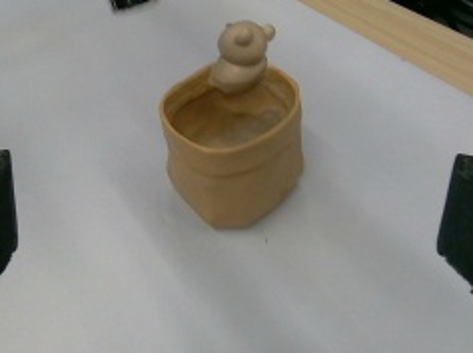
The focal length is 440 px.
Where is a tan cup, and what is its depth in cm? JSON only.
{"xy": [234, 166], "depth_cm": 21.9}
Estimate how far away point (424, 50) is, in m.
0.398
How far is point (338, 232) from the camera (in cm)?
26.0
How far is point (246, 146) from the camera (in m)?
0.211
